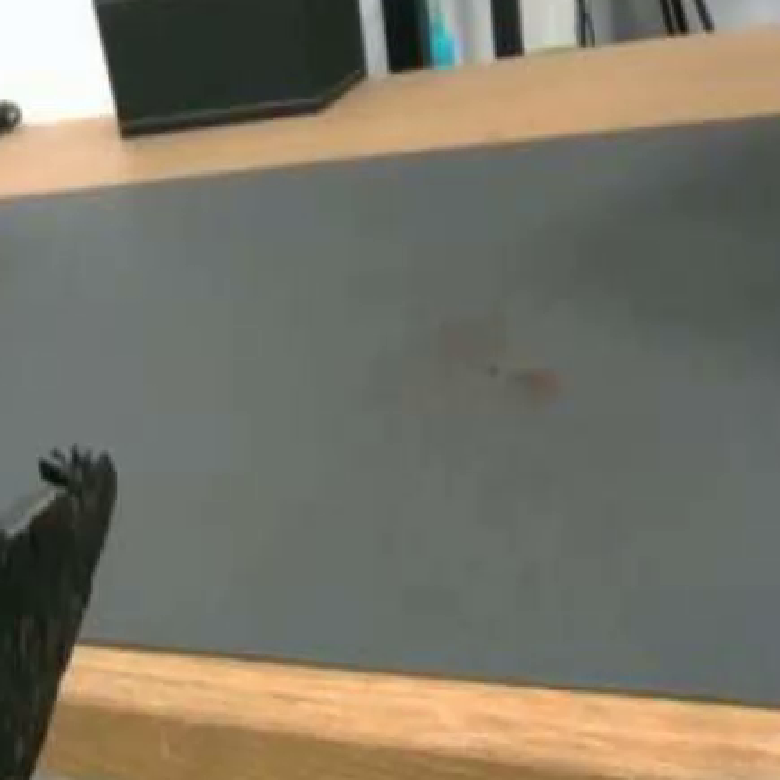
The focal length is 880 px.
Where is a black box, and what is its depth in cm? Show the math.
Location: (250, 34)
Opposite edges: (109, 67), (360, 16)
Apparent size = √((360 - 109)² + (67 - 16)²) = 256 px
Real size ≈ 22.6 cm
Depth = focal length × real size / apparent size = 880 × 22.6 / 256 = 77.7 cm
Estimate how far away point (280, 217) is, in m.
0.53
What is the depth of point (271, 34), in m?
0.73
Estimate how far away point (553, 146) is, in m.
0.54
